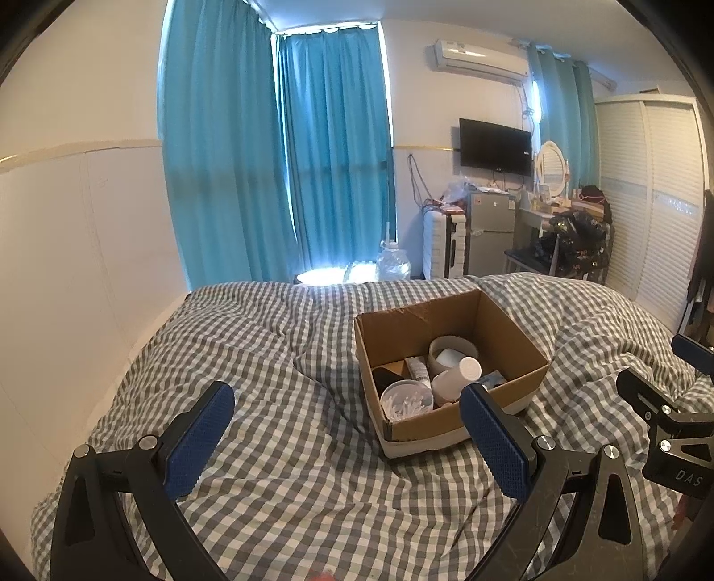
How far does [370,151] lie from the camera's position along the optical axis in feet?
6.914

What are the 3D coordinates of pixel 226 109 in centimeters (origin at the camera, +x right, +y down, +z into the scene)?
(-64.8, -106.4, 110.1)

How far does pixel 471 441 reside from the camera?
1.008 feet

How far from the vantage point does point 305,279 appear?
93.28 inches

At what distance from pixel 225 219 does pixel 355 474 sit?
1.330 metres

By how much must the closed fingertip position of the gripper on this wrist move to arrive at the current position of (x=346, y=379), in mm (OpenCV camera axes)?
(1, 81, 292)

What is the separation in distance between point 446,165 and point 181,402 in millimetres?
2428

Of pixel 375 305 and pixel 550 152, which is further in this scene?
pixel 550 152

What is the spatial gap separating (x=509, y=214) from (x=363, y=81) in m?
1.685

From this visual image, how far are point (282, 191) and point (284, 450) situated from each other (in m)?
2.213

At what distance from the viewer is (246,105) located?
4.312ft

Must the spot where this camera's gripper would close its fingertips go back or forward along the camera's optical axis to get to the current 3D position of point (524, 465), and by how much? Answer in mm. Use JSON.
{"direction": "back", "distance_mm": 75}

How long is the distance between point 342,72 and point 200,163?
1736 millimetres

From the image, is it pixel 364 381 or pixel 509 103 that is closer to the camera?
pixel 364 381

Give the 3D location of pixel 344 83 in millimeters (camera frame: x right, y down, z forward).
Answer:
(-16, -1938, 1822)

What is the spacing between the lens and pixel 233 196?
4.292 feet

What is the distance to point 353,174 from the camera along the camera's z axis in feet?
7.209

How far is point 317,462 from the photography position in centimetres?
26.4

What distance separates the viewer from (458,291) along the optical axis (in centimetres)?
60.2

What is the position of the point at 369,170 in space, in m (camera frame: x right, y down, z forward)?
(0.205, -1.177, 2.189)

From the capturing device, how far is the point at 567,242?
1.135 metres

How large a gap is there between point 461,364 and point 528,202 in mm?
2343

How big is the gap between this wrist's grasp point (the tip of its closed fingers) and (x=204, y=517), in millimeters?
192

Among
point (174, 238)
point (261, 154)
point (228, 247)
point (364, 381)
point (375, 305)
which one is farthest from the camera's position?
point (261, 154)

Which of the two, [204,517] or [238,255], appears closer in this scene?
[204,517]

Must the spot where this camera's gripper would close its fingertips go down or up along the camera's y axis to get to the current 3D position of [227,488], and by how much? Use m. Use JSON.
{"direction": "down", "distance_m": 0.133}

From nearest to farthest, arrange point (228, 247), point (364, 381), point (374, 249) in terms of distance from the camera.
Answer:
point (364, 381)
point (228, 247)
point (374, 249)
